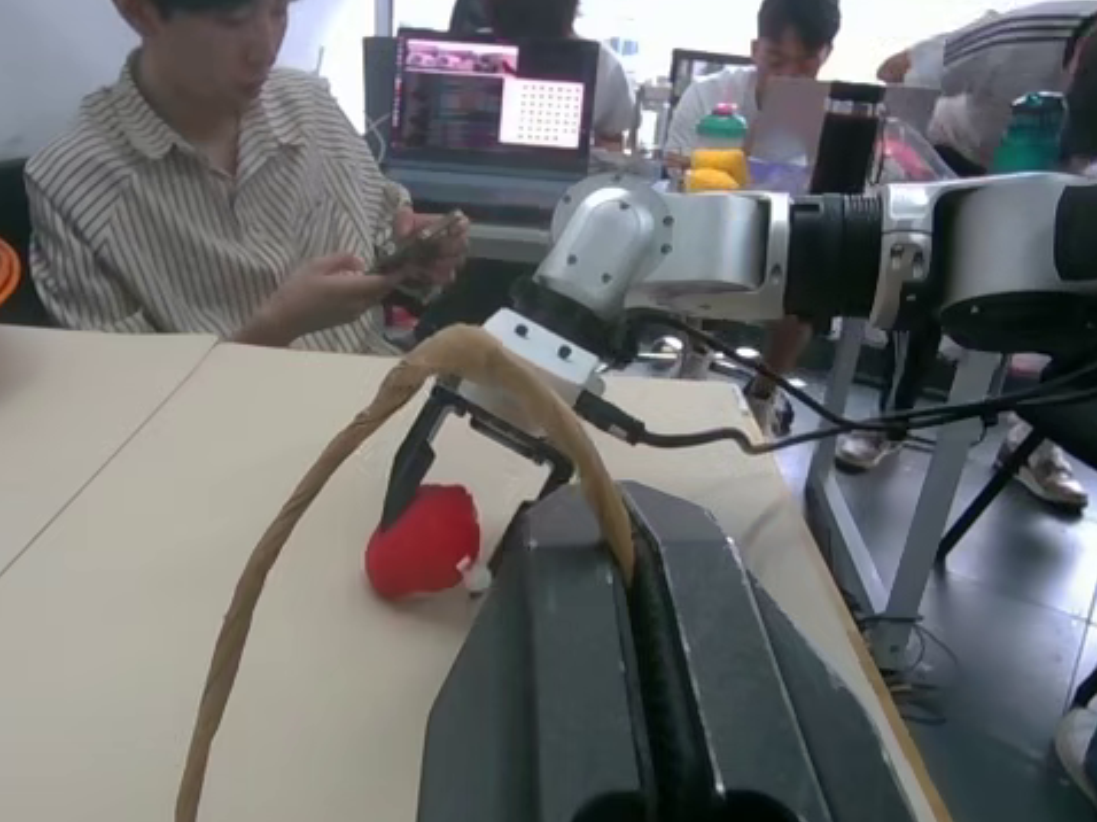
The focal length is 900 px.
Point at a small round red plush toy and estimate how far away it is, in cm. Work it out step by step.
Pixel: (428, 549)
Edge pixels: (369, 548), (477, 530)
Span in pixels = sqrt((477 - 369)^2 + (548 - 530)^2) = 109 px
Real span: about 5.3 cm
Distance from the camera = focal length * real span / span in pixels = 900 * 5.3 / 109 = 43.8 cm
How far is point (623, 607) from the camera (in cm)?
7.1
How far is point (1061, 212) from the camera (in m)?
0.375
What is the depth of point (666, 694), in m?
0.065
